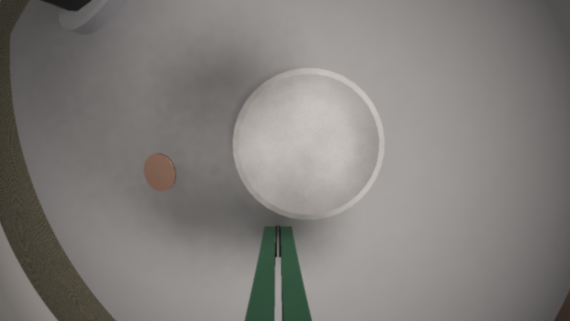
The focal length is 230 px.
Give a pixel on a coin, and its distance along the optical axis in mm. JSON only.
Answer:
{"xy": [159, 172], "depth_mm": 127}

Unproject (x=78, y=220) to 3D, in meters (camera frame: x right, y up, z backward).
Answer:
(-0.189, -0.055, -0.140)

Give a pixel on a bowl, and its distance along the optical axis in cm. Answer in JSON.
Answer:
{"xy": [308, 144], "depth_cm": 12.0}

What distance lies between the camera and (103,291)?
0.15 metres

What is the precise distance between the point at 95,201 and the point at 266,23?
0.603 feet

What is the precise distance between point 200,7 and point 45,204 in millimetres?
253

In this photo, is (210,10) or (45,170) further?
(45,170)

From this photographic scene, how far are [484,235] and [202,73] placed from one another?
0.818 ft

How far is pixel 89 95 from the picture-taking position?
4.75 inches

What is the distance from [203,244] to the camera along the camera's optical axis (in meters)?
0.14

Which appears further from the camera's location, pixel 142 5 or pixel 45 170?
pixel 45 170

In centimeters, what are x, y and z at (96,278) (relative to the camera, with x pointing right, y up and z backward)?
(-19.4, -12.2, -15.2)

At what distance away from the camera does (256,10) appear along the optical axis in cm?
11.1

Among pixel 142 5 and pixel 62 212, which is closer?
pixel 142 5

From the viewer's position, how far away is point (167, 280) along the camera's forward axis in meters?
0.14

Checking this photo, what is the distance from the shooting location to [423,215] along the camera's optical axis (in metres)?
0.13

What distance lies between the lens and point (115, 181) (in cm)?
13.2

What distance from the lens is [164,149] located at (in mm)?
127

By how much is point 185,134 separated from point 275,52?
0.233ft
